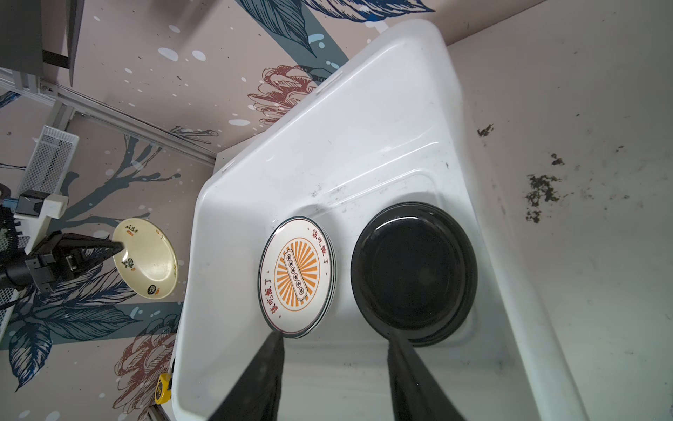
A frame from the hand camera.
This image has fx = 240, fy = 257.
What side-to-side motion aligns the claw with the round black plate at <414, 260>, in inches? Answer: right by 3.8 in
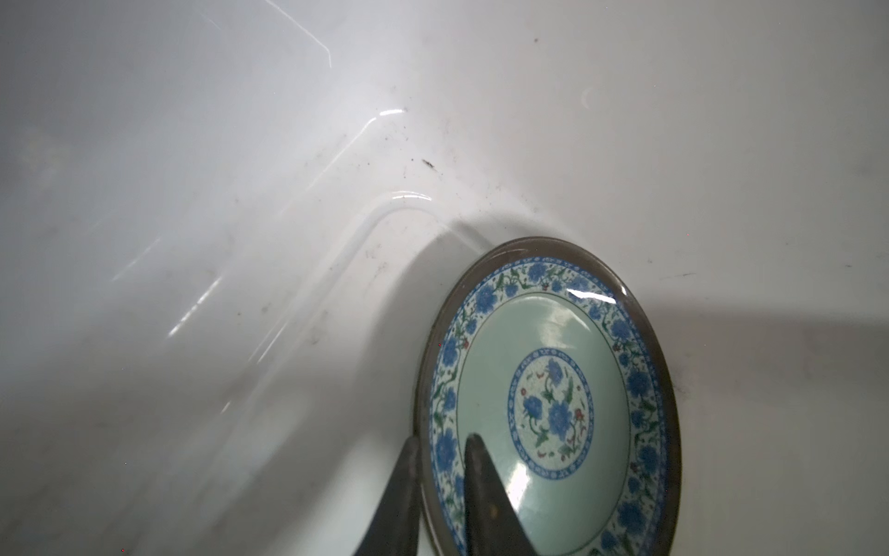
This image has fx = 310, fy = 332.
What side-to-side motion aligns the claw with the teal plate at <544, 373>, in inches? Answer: right by 2.1 in
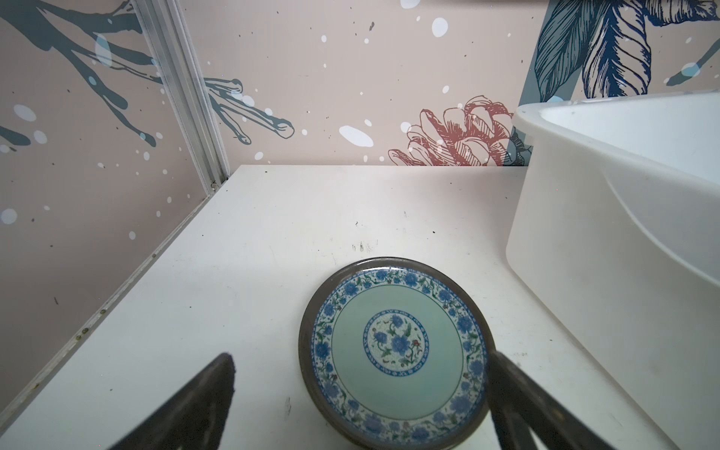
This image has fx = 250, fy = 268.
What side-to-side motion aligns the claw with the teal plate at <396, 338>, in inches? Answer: right by 1.3 in
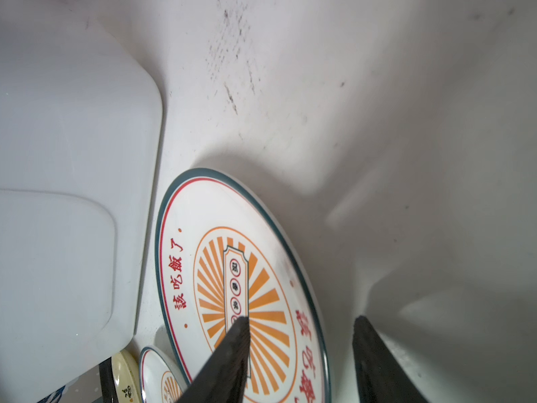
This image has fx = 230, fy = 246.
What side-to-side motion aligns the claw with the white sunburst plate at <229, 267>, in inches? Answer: left by 1.8 in
